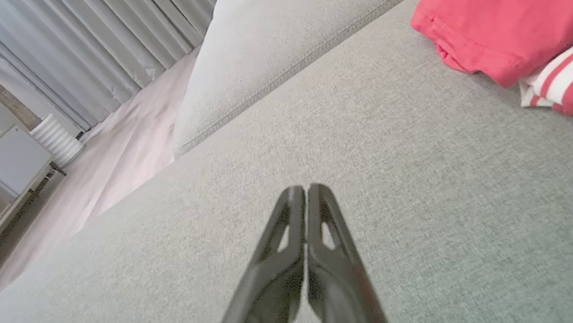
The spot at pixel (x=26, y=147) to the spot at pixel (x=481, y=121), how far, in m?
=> 3.266
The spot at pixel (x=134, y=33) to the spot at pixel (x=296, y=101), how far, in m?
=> 3.731
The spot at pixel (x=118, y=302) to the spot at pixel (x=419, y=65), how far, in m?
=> 0.285
